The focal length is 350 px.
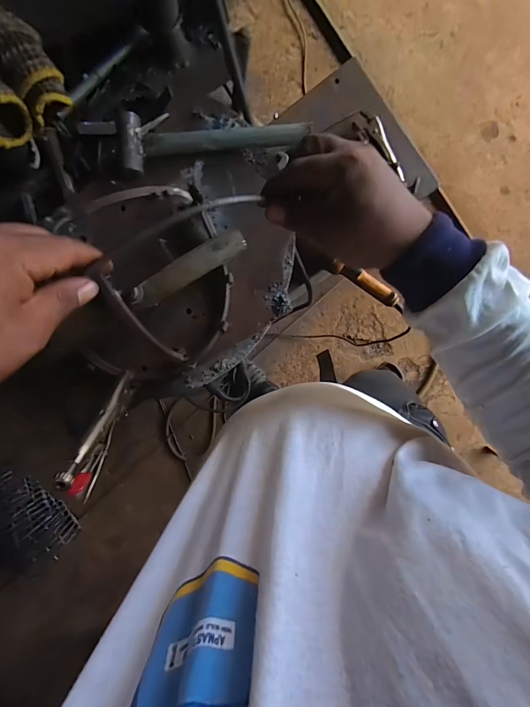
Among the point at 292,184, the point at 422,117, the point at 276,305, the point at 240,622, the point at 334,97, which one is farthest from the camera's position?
the point at 422,117

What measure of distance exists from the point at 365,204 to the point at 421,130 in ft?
4.250

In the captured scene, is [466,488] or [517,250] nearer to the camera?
[466,488]

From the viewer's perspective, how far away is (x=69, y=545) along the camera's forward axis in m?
1.299

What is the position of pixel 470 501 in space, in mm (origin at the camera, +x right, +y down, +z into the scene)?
(130, 93, 218)

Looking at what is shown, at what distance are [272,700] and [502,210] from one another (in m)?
1.540

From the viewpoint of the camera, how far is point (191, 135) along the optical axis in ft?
1.435

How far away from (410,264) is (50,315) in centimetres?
24.7

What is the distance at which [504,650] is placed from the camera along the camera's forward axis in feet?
0.444

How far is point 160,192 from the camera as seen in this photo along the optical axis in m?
0.377

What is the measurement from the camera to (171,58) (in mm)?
488

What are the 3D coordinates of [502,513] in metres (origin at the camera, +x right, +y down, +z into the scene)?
(0.143, 0.097, 0.209)

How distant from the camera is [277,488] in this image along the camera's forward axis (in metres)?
0.231

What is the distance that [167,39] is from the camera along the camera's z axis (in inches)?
18.77

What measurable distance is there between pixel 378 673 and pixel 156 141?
0.528 metres

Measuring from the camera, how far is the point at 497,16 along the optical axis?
130.0cm

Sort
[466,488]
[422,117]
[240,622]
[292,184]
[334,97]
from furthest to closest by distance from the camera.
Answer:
[422,117] → [334,97] → [292,184] → [466,488] → [240,622]

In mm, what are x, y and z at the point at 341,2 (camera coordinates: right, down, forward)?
(280, -1286, 1268)

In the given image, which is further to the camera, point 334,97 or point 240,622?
point 334,97

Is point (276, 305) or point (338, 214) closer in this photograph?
point (338, 214)

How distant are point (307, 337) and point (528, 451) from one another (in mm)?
1021

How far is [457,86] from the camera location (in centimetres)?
125.6

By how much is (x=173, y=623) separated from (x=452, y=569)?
14.6cm
